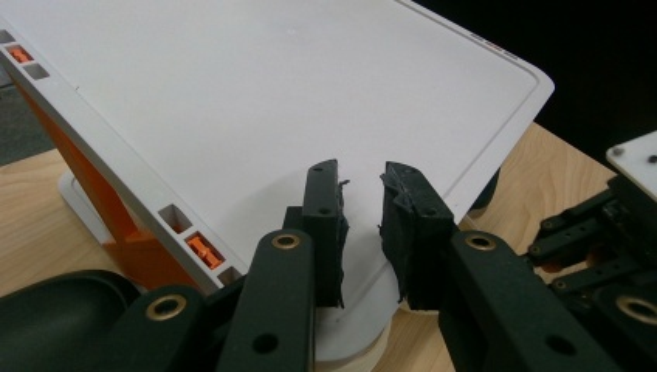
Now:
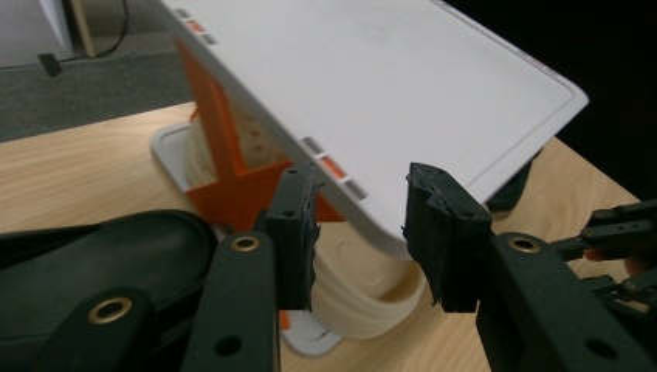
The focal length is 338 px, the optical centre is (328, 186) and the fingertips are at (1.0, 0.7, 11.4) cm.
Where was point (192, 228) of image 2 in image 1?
[107, 292]
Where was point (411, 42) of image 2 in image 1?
[341, 39]
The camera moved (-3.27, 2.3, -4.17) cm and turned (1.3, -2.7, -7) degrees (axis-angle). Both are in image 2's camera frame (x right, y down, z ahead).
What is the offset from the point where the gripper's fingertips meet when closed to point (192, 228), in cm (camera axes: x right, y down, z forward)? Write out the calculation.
Match in image 1: (107, 292)
Lens distortion: small
Corrected for the turn = (107, 292) rotated by (-1.3, 2.7, 7) degrees = (116, 271)
Shift in x = 116 - 192 = -76 px
Pixels from centre = 116 - 328 = -212 px
Depth = (focal length * move right - pixels from centre * move ahead) / shift = (338 * (-3.27) - (-212) * (-4.17)) / (-76) = (-1105.26 - 884.04) / (-76) = -1989.3 / (-76) = 26.2 cm
Right of the camera = (x - centre x) * depth / focal length = (192 - 328) * 26.2 / 338 = -10.5 cm
Down from the camera = (y - centre y) * depth / focal length = (228 - 186) * 26.2 / 338 = 3.3 cm
From the fingertips = (right, down, depth) - fingertips = (-10.5, 3.3, 26.2) - (1.0, 0.7, 11.4) = (-11.5, 2.6, 14.8) cm
If I closed now, would that point be between the fingertips? no
